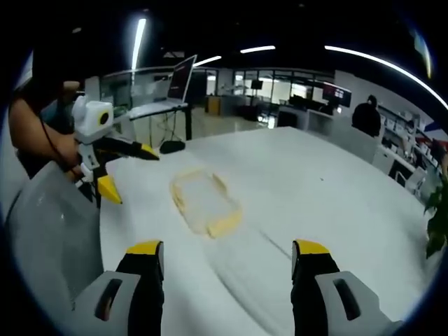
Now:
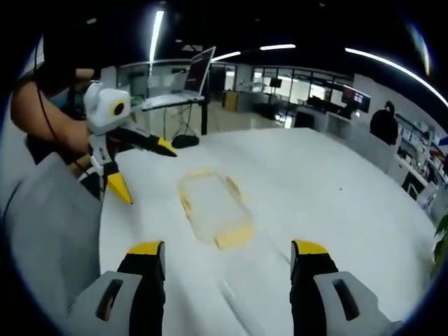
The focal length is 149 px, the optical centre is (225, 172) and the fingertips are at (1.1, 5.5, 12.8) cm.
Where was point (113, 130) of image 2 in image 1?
[99, 139]
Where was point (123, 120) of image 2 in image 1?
[108, 130]
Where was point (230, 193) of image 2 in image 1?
[217, 189]
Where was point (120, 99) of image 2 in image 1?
[104, 109]
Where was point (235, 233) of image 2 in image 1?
[225, 223]
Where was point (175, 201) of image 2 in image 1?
[167, 199]
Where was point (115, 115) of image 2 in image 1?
[100, 124]
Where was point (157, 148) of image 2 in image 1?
[141, 153]
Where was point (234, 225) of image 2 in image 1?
[223, 216]
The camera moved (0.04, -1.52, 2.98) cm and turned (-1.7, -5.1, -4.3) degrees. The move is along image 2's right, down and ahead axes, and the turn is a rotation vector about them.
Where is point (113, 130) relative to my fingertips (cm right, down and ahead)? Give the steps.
Match in image 1: (99, 139)
Lens distortion: too large to triangulate
Depth by eye ≈ 20.2 cm
Right of the camera ≈ -20.2 cm
Down from the camera ≈ -7.5 cm
Offset = (right, down, depth) − fingertips = (-20.2, -7.5, 20.2) − (1.1, 5.5, 12.8) = (-21.3, -13.0, 7.4) cm
Between the fingers? no
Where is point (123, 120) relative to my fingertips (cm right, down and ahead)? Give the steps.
Match in image 1: (108, 130)
Lens distortion: too large to triangulate
Depth by eye ≈ 20.8 cm
Right of the camera ≈ -18.3 cm
Down from the camera ≈ -9.2 cm
Offset = (right, down, depth) − fingertips = (-18.3, -9.2, 20.8) − (1.1, 5.5, 12.8) = (-19.4, -14.7, 8.0) cm
Between the fingers? no
